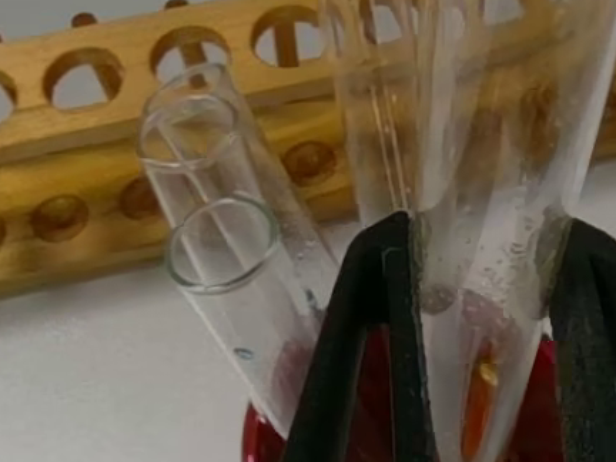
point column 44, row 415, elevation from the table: 0.000 metres
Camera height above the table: 0.301 metres
